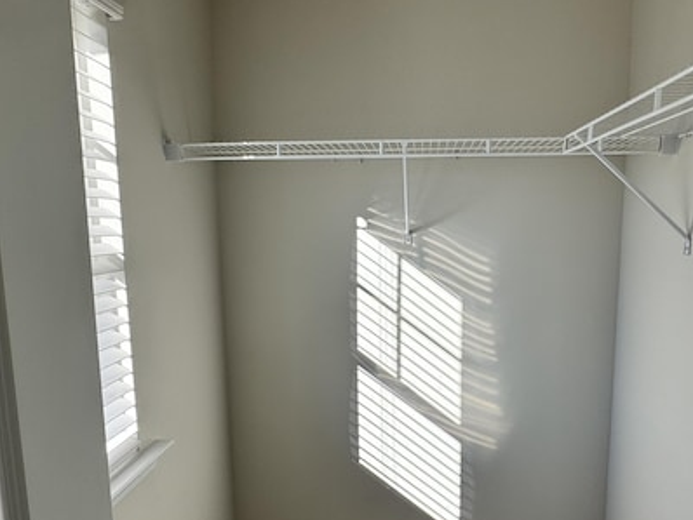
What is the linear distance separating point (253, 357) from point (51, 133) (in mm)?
1540

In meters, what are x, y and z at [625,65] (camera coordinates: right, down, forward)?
(0.97, -0.68, 1.79)

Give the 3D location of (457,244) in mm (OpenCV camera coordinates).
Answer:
(412, -57, 1938)

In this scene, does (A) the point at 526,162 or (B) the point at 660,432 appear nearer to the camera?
(B) the point at 660,432

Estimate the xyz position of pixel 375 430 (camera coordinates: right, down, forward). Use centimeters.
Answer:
(12, 67, 208)

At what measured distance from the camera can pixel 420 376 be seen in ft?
6.63

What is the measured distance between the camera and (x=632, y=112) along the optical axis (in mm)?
1695

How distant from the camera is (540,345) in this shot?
194 cm

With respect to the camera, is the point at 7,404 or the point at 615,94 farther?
the point at 615,94

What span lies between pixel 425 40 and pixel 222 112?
0.79 m

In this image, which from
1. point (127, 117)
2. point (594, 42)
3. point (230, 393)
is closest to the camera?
point (127, 117)

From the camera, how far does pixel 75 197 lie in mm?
750

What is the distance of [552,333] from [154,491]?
1.43 m

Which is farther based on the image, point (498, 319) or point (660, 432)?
point (498, 319)

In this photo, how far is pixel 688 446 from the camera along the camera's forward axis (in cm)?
136

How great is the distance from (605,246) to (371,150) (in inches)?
35.9

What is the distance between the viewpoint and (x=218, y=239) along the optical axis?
2.09m

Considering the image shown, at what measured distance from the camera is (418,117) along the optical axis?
192 cm

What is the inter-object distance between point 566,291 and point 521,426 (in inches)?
21.5

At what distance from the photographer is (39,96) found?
682 mm

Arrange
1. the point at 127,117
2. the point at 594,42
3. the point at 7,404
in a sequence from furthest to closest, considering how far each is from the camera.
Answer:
the point at 594,42
the point at 127,117
the point at 7,404

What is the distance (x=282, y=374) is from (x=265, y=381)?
0.26ft

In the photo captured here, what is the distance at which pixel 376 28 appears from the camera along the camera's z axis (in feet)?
6.26
